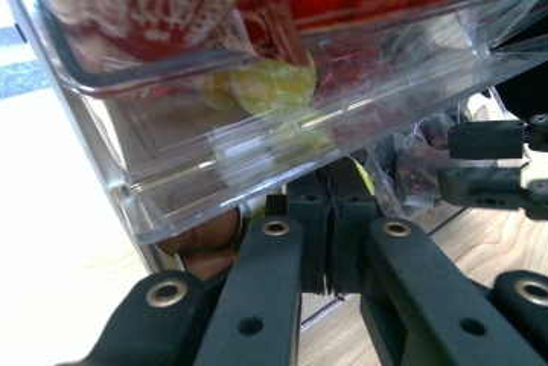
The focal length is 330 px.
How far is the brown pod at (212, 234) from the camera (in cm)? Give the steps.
Real size ≈ 3.9 cm
Opposite edges: (170, 254), (239, 222)
Apparent size = √((239 - 170)² + (254 - 222)²) = 76 px
Depth = focal length × real size / apparent size = 330 × 3.9 / 76 = 16.9 cm
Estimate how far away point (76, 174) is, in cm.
27.5
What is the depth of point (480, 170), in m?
0.17
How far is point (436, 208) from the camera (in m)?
0.22
